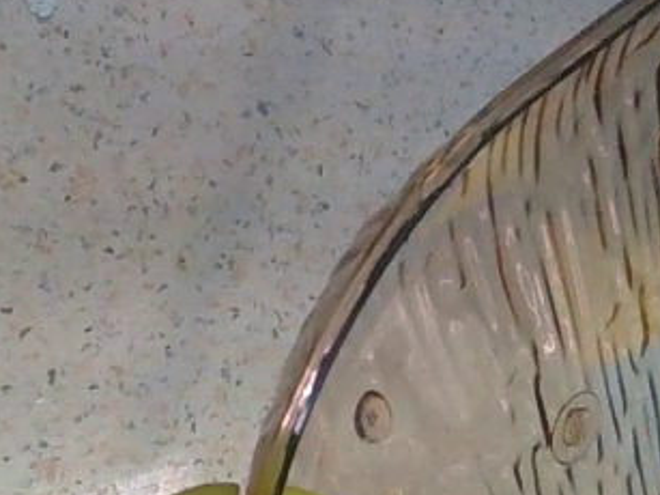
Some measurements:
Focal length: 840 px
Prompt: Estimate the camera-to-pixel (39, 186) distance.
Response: I'd say 20.1 cm.

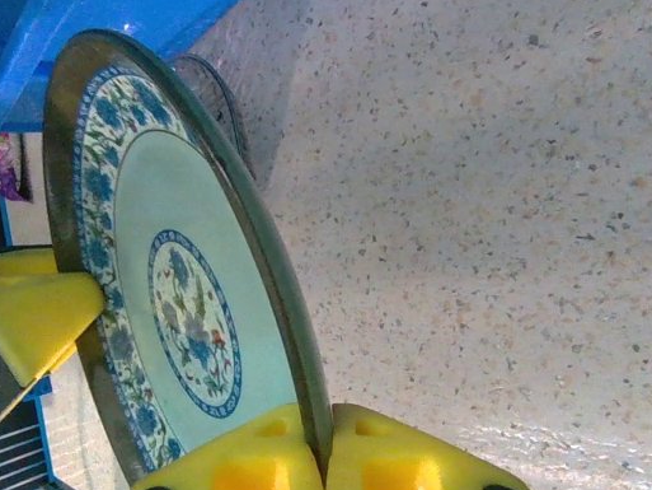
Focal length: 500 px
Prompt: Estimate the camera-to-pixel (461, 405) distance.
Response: I'd say 20.4 cm.

